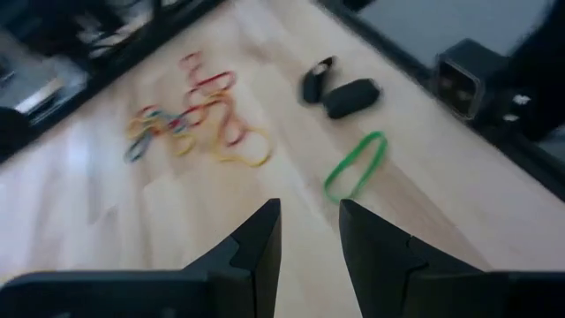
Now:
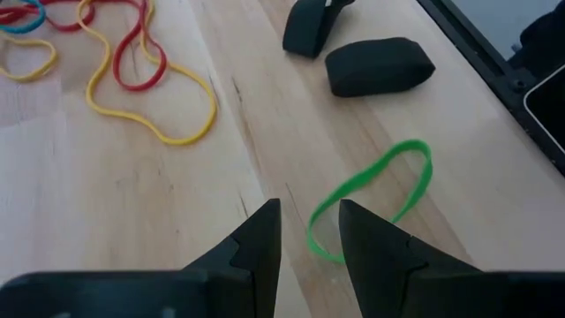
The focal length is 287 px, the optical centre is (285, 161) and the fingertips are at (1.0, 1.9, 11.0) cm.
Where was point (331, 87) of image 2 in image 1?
[329, 115]
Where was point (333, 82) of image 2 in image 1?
[329, 112]
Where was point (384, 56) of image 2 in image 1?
[350, 92]
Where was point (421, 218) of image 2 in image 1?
[389, 174]
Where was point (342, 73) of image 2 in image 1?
[332, 107]
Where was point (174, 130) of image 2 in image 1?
[253, 159]
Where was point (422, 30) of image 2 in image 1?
[379, 68]
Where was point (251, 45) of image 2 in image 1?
[284, 105]
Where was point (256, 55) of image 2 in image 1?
[287, 110]
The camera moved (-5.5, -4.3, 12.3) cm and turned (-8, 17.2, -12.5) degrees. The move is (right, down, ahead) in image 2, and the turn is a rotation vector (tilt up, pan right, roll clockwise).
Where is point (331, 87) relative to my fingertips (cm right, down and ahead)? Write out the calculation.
Same point in image 1: (329, 115)
Lens distortion: small
Corrected for the turn = (329, 115) rotated by (8, -17.2, 12.5) degrees = (256, 75)
Disparity in x = 256 − 331 = -75 px
Pixels from centre = 256 − 285 = -29 px
Depth = (focal length × move right − pixels from centre × move ahead) / disparity = (287 × (-5.5) − (-29) × 12.3) / (-75) = (-1578.5 − (-356.7)) / (-75) = -1221.8 / (-75) = 16.3 cm
Right of the camera = (x − centre x) × depth / focal length = (331 − 285) × 16.3 / 287 = 2.6 cm
Down from the camera = (y − centre y) × depth / focal length = (87 − 161) × 16.3 / 287 = -4.2 cm
From the fingertips = (right, down, depth) − fingertips = (2.6, -4.2, 16.3) − (1.0, 1.9, 11.0) = (1.6, -6.1, 5.3) cm
Between the fingers? no
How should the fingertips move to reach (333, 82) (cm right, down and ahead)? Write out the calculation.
Same point in image 1: (329, 112)
Lens distortion: small
Corrected for the turn = (329, 112) rotated by (8, -17.2, 12.5) degrees = (257, 72)
Disparity in x = 257 − 333 = -76 px
Pixels from centre = 257 − 285 = -28 px
Depth = (focal length × move right − pixels from centre × move ahead) / disparity = (287 × (-5.5) − (-28) × 12.3) / (-76) = (-1578.5 − (-344.4)) / (-76) = -1234.1 / (-76) = 16.2 cm
Right of the camera = (x − centre x) × depth / focal length = (333 − 285) × 16.2 / 287 = 2.7 cm
Down from the camera = (y − centre y) × depth / focal length = (82 − 161) × 16.2 / 287 = -4.5 cm
From the fingertips = (right, down, depth) − fingertips = (2.7, -4.5, 16.2) − (1.0, 1.9, 11.0) = (1.7, -6.4, 5.2) cm
Between the fingers? no
